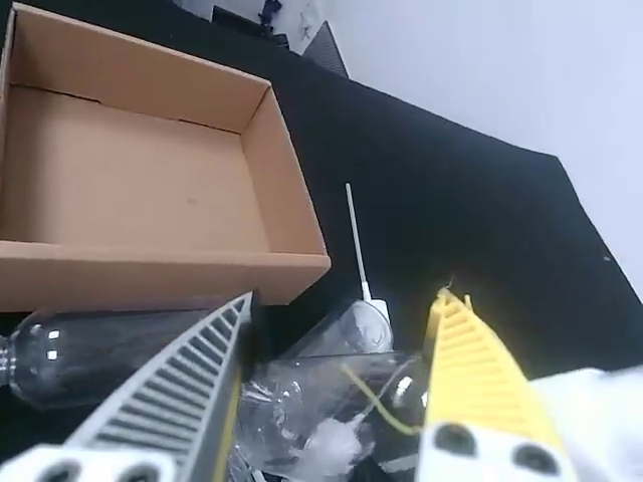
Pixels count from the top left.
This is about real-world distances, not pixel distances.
direct distance pixel [102, 288]–pixel [436, 81] - 923 millimeters
distance between pixel [401, 131] and pixel [218, 261] - 344 millimeters
distance camera to pixel [52, 227] - 238 millimeters
pixel [242, 270] to pixel [52, 227] straight line - 103 millimeters
